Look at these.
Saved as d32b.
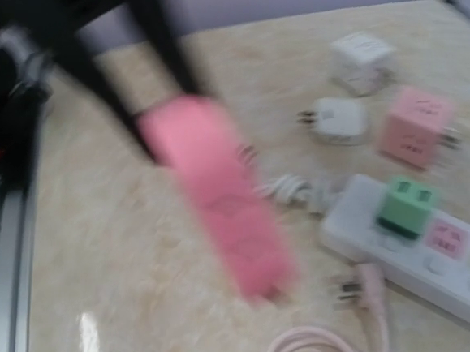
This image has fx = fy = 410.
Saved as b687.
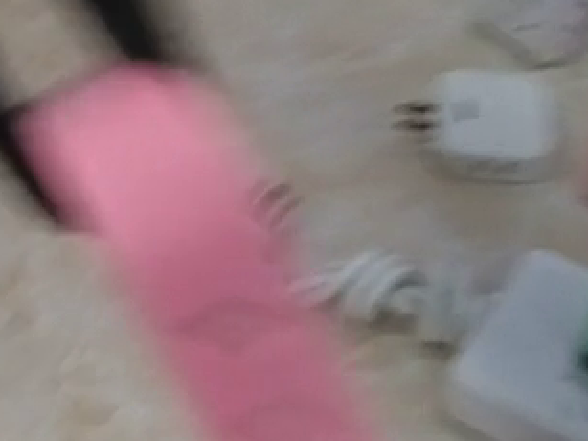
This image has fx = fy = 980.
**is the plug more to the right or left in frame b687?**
Right

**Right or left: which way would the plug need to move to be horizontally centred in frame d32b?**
Left

